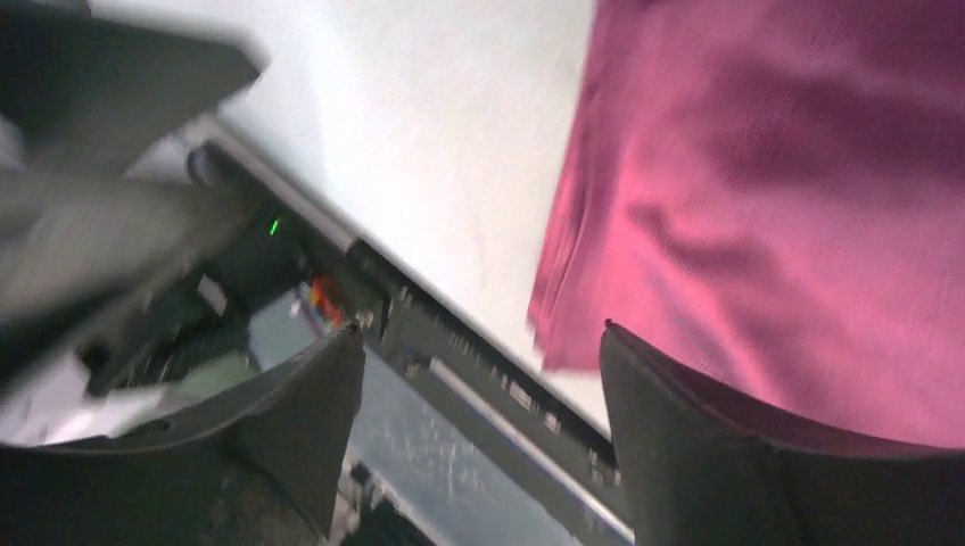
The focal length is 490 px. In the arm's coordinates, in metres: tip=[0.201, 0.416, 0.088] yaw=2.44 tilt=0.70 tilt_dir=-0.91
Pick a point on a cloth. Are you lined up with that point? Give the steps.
Cloth: at (755, 233)
Going straight down, the gripper lands at: (595, 223)
Gap right in the image ≈ 0.051 m
Gap up in the image ≈ 0.021 m (measured in the arm's xy plane; from this camera angle, the point appears below the landing spot)
Image right, in the arm's axes = (cos(yaw), sin(yaw)) = (cos(2.44), sin(2.44)) = (-0.764, 0.645)
Image up, in the arm's axes = (-sin(yaw), cos(yaw)) = (-0.645, -0.764)
Move = gap right * image right + gap up * image up = 0.051 * (-0.764, 0.645) + 0.021 * (-0.645, -0.764) = (-0.053, 0.017) m
Goal = tip + move = (0.201, 0.416) + (-0.053, 0.017) = (0.148, 0.433) m
Length of the move = sqrt((-0.053)^2 + 0.017^2) = 0.056 m
Lined up (within 0.02 m)? 0.056 >= 0.02, so no
